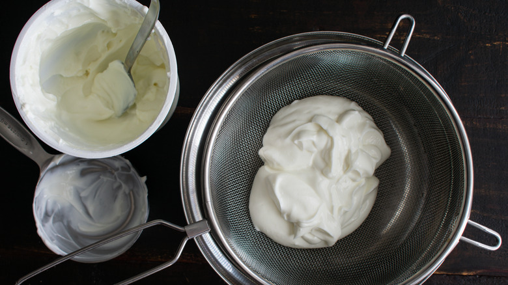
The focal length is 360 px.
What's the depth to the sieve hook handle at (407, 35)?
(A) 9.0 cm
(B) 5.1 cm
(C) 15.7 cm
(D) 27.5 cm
D
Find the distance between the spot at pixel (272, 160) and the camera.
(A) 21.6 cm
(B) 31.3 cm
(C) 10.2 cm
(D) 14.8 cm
B
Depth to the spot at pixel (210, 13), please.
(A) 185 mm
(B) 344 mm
B
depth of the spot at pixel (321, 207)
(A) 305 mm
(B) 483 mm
A
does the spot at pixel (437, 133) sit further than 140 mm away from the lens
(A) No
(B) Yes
B
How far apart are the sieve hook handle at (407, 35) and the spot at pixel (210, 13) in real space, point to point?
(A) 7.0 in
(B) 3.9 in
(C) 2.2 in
A
